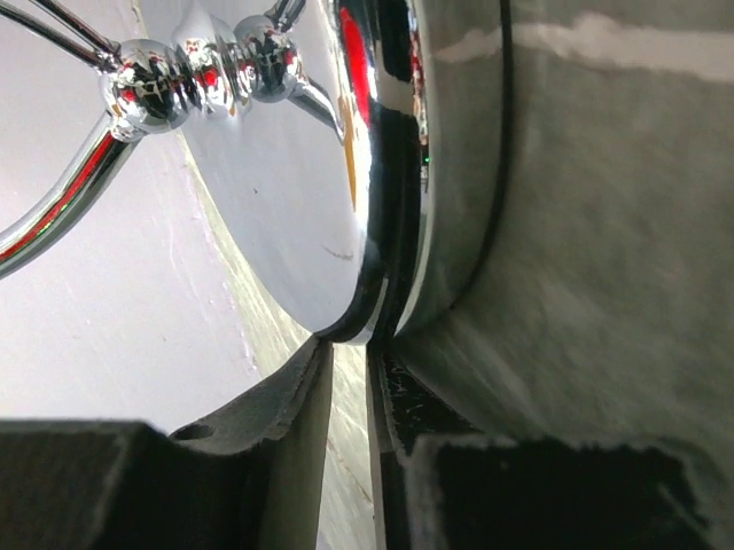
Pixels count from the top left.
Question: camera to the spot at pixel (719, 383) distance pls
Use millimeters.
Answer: Around 57 millimeters.

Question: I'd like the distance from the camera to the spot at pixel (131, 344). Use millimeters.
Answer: Its depth is about 394 millimeters.

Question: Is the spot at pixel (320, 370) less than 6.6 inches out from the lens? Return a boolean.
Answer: true

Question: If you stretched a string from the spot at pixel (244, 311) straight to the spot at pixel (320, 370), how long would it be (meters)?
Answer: 0.276 meters

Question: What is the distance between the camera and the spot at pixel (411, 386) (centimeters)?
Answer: Maybe 9.6 centimeters.

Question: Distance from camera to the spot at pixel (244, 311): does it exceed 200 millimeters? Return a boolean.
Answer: true

